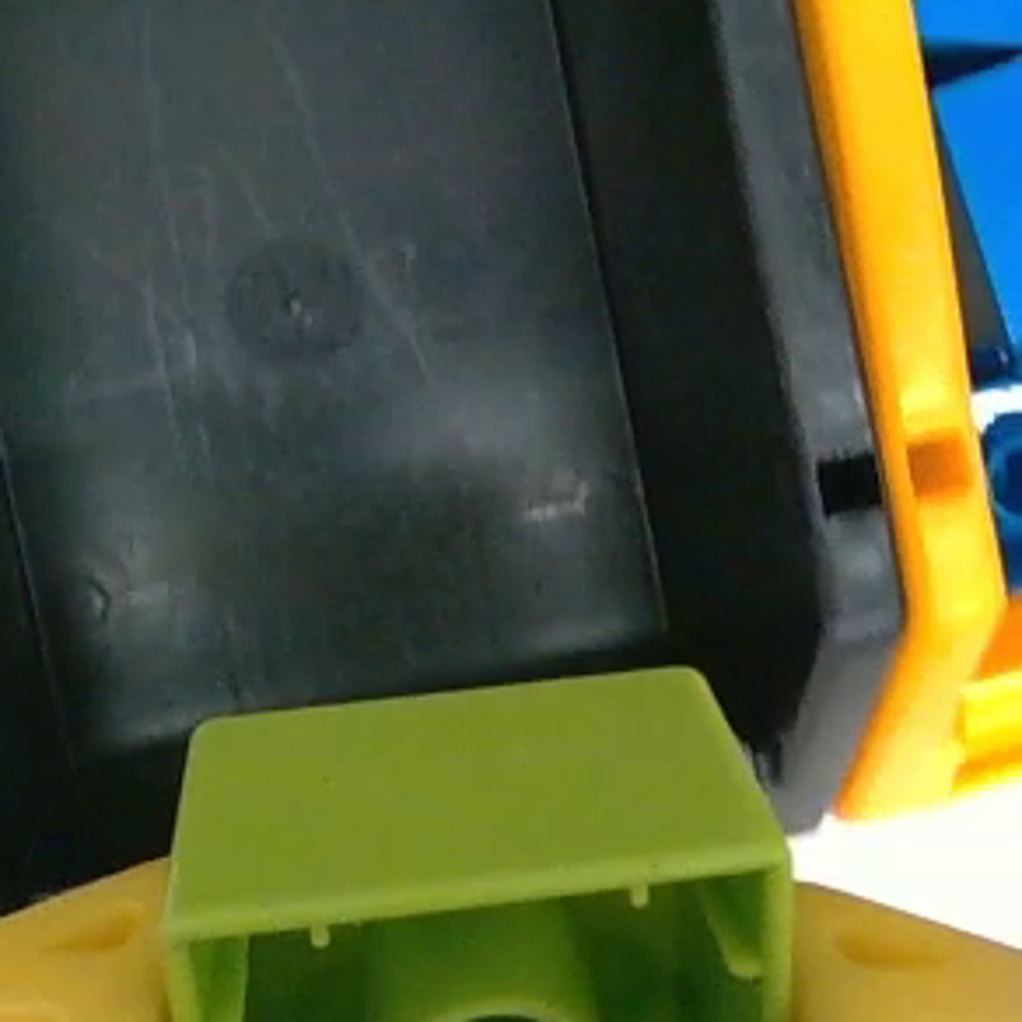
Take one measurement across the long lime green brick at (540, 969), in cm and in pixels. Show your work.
Real size ~ 3.3 cm
Edges: (169, 969), (785, 969)
Apparent size = 785 - 169 = 616 px
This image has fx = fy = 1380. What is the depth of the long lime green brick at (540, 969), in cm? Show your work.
Distance from the camera = focal length * real size / apparent size = 1380 * 3.3 / 616 = 7.4 cm
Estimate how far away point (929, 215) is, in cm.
14.6
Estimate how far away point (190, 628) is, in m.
0.216
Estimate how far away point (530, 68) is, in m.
0.218
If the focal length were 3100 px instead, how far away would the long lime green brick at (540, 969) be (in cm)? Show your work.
Distance from the camera = focal length * real size / apparent size = 3100 * 3.3 / 616 = 16.6 cm
